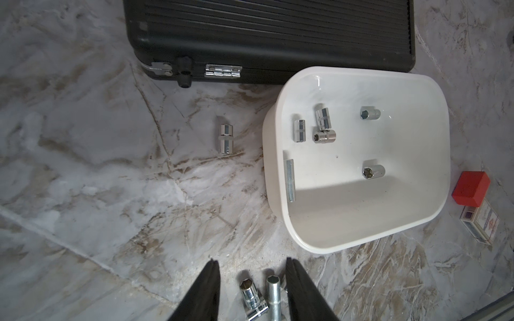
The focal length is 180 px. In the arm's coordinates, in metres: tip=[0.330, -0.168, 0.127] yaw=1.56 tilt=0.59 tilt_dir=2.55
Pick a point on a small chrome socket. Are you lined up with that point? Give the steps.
Small chrome socket: at (325, 136)
Where the gripper would land: (218, 216)
Offset right in the image ~ 0.135 m
Offset up in the image ~ 0.088 m
Image right, in the arm's axes = (cos(yaw), sin(yaw)) = (cos(1.56), sin(1.56)) = (0.011, 1.000)
Image up, in the arm's axes = (-sin(yaw), cos(yaw)) = (-1.000, 0.011)
Move = offset right * image right + offset up * image up = 0.135 * (0.011, 1.000) + 0.088 * (-1.000, 0.011) = (-0.087, 0.136) m
New position = tip + move = (0.330, -0.168) + (-0.087, 0.136) = (0.243, -0.032) m
Length of the move = sqrt((-0.087)**2 + 0.136**2) = 0.161 m
Lined up (within 0.02 m)? 0.161 >= 0.02, so no
